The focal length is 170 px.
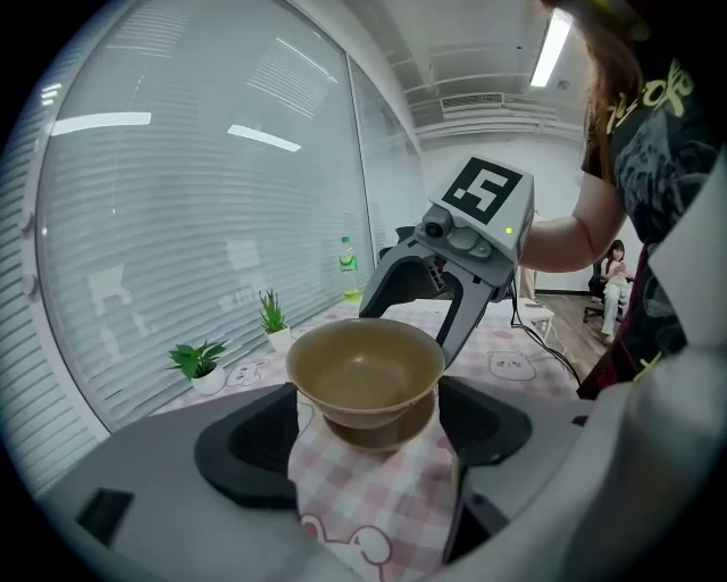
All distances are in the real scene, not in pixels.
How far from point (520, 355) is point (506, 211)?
0.282 meters

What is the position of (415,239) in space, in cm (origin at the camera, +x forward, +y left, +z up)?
(17.8, -5.2, 5.7)

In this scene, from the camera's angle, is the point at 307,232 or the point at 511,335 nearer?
the point at 511,335

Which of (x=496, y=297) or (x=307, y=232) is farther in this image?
(x=307, y=232)

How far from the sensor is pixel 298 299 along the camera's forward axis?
51.8 cm

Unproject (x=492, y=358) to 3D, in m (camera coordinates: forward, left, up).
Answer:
(0.250, -0.220, -0.118)

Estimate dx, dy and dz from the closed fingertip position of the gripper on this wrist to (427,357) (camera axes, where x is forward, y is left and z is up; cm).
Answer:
(1.6, -4.0, 0.1)

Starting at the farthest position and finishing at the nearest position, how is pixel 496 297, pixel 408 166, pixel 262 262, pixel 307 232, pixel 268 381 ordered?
1. pixel 408 166
2. pixel 307 232
3. pixel 262 262
4. pixel 268 381
5. pixel 496 297

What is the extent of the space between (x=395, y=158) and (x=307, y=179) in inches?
47.80

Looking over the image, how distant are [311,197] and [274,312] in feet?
1.360

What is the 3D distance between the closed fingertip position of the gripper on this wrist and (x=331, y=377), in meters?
0.057

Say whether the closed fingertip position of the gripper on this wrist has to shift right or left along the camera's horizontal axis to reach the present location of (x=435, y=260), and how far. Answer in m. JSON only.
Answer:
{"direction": "right", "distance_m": 0.064}

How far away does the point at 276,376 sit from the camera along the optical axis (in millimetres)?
274

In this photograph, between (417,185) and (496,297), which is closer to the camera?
(496,297)

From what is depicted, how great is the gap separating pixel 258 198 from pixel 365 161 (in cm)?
70.6

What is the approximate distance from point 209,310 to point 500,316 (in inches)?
27.33

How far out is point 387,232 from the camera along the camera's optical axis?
111.5cm

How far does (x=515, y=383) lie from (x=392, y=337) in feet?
0.716

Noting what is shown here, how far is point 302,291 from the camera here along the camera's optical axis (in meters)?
0.534

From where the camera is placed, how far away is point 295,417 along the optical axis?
71mm

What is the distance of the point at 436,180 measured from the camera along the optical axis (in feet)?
8.204

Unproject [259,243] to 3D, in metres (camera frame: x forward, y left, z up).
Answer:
(0.393, 0.279, 0.124)

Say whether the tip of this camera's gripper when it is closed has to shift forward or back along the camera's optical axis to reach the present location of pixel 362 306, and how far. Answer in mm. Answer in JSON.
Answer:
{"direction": "forward", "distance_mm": 77}

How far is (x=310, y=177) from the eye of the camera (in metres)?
0.520

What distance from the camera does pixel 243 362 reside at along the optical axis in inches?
12.55

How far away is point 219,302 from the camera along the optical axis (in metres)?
0.310

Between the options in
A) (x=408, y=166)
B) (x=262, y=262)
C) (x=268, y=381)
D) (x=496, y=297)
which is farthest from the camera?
(x=408, y=166)
